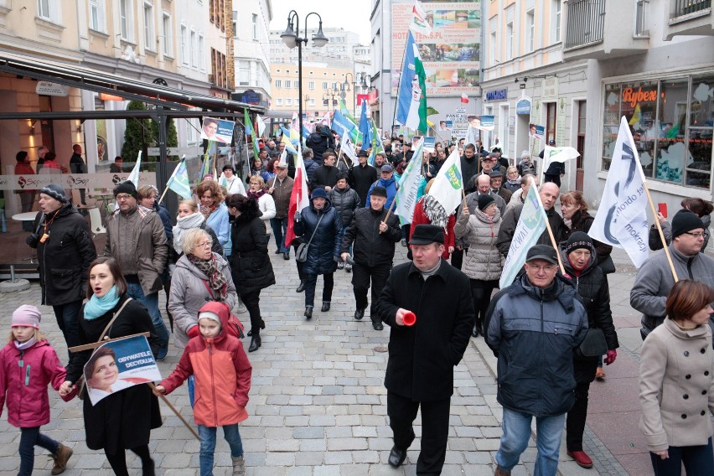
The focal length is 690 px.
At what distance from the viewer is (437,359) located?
4.48 meters

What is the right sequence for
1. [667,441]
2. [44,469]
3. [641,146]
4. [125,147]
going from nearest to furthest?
1. [667,441]
2. [44,469]
3. [641,146]
4. [125,147]

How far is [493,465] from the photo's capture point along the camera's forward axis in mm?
5062

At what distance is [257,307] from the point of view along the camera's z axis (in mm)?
7754

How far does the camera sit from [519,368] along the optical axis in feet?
14.1

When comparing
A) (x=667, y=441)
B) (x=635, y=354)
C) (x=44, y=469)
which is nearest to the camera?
(x=667, y=441)

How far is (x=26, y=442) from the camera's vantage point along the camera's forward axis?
463cm

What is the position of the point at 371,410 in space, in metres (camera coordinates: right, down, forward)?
(0.13, 1.52, 6.09)

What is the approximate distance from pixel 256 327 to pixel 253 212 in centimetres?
128

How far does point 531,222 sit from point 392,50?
129 ft

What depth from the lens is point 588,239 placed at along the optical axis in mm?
4973

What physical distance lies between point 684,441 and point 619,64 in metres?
15.7

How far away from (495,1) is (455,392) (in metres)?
29.8

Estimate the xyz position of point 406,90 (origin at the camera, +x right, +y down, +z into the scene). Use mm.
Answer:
(835, -2518, 11758)

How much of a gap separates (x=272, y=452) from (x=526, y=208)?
8.94ft

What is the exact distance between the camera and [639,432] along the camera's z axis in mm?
5469

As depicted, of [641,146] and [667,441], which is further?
[641,146]

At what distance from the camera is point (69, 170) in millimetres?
11898

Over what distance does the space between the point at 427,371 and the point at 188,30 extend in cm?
3115

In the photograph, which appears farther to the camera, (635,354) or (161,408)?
(635,354)

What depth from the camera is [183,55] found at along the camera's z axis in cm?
3162

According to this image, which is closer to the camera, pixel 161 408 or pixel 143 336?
pixel 143 336

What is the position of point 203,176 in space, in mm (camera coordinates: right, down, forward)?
(-3208, -1285, 14406)
